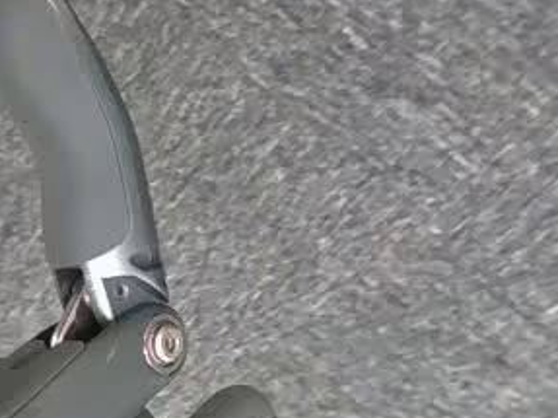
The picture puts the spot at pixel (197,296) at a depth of 0.767 meters.
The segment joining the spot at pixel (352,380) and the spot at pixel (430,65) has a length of 0.290 meters.
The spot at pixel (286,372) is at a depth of 0.772 meters.
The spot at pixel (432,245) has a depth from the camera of 0.664 meters.
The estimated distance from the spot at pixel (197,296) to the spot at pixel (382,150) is 0.229 meters.
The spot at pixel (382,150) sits 0.641 meters from the camera.
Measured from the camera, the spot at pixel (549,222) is 0.625 meters away.
